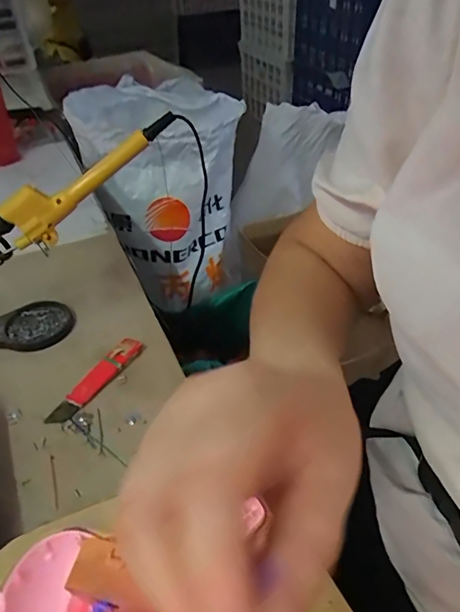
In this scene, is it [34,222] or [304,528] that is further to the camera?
[34,222]

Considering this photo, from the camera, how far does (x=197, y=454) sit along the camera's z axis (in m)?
0.117

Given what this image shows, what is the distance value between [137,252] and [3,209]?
19.85 inches

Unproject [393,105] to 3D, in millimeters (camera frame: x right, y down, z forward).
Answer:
(87, -106, 245)

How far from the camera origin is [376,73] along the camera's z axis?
244 millimetres

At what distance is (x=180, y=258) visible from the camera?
0.900 meters

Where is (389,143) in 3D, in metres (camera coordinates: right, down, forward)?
(0.087, -0.089, 0.253)

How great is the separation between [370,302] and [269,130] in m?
0.888

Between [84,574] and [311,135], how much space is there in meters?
1.066

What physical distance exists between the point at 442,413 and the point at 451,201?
11.4 centimetres

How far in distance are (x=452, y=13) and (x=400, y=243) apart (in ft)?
0.351

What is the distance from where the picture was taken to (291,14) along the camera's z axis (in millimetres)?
2365

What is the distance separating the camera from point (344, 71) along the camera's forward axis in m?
2.187

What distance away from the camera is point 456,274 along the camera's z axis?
0.213 m

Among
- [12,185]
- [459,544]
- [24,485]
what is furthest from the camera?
[12,185]

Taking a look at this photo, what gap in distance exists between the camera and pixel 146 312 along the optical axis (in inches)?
19.58

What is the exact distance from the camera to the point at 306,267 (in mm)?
345

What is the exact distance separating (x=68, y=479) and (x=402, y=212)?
0.961ft

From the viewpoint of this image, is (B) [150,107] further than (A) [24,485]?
Yes

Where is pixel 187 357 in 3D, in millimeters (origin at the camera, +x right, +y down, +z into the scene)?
(-79, 94, 857)

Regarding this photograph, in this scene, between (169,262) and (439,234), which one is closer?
(439,234)

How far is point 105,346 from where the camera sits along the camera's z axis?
17.46 inches

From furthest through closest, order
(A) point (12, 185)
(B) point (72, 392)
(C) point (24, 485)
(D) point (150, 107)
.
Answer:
(D) point (150, 107) > (A) point (12, 185) > (B) point (72, 392) > (C) point (24, 485)
